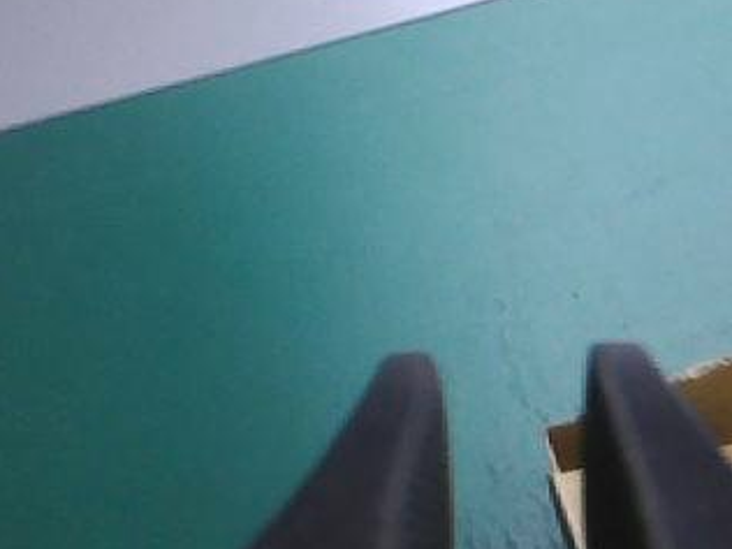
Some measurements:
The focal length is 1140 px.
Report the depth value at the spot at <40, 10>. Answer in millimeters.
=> The spot at <40, 10> appears at a camera distance of 1756 mm.
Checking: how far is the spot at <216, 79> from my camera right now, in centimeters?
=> The camera is separated from the spot at <216, 79> by 64.3 cm.
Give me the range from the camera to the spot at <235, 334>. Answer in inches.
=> The estimated depth of the spot at <235, 334> from the camera is 22.5 in.
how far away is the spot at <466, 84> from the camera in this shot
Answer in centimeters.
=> Measured from the camera, the spot at <466, 84> is 60.7 cm away.
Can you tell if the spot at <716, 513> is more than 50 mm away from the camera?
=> yes
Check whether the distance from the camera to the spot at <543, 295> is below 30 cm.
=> no
